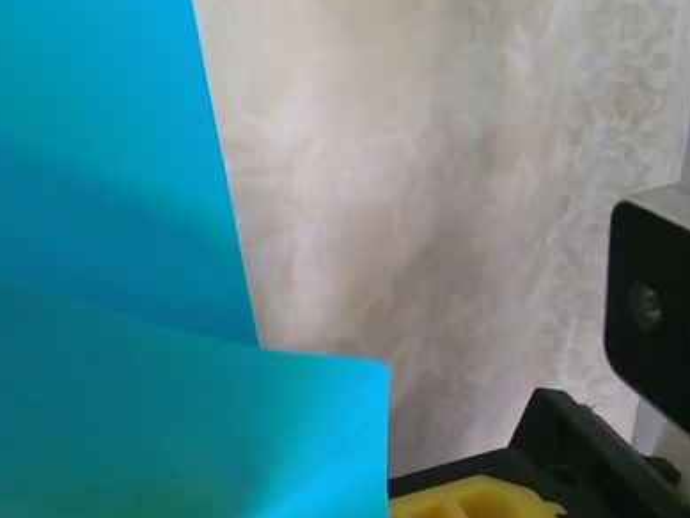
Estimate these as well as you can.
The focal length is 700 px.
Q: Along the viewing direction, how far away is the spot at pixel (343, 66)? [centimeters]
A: 13.4 cm
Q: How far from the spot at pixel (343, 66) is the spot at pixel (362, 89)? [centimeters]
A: 0.8 cm
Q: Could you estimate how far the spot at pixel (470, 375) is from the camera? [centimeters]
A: 22.2 cm
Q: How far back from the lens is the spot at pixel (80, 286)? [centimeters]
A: 8.8 cm
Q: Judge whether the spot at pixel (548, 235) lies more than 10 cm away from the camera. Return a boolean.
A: True
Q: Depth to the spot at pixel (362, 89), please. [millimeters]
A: 141 mm
